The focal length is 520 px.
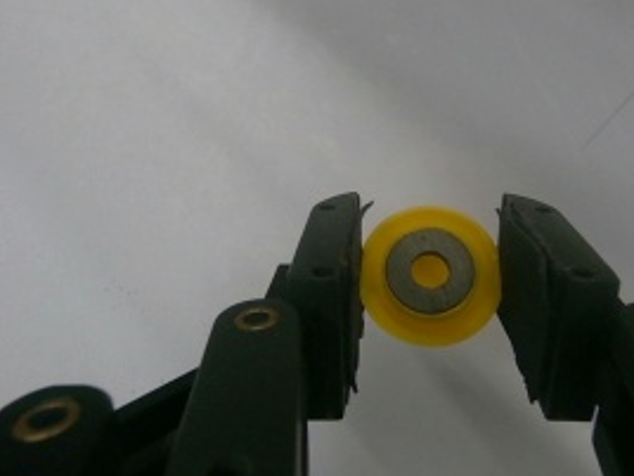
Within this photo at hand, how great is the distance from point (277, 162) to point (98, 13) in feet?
0.330

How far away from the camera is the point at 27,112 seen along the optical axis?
0.192m

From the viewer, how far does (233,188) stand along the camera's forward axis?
0.544 ft

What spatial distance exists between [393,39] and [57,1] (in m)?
0.132

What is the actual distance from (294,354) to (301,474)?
0.66 inches

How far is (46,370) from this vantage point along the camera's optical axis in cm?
15.5

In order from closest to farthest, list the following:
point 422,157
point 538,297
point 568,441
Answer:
point 538,297 → point 568,441 → point 422,157

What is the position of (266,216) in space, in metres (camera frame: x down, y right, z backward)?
(-0.007, -0.015, -0.160)

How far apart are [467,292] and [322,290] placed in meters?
0.030

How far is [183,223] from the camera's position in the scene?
16.4 cm

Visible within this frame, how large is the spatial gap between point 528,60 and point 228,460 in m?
0.159

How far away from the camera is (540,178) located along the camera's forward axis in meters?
0.147

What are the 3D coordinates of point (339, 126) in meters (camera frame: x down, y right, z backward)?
(-0.036, 0.008, -0.167)

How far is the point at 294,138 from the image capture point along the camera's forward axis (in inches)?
6.63

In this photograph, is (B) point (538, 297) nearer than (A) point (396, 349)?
Yes

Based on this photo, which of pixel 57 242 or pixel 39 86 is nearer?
pixel 57 242

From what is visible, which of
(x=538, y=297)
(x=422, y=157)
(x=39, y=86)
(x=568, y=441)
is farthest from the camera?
(x=39, y=86)

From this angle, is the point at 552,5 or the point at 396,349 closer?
the point at 396,349

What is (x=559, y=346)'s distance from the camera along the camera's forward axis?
0.073 m

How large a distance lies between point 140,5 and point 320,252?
162 millimetres

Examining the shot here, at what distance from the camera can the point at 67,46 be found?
0.201 meters

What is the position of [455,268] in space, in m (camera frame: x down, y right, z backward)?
(0.006, 0.025, -0.092)

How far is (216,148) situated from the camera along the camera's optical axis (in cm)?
17.2
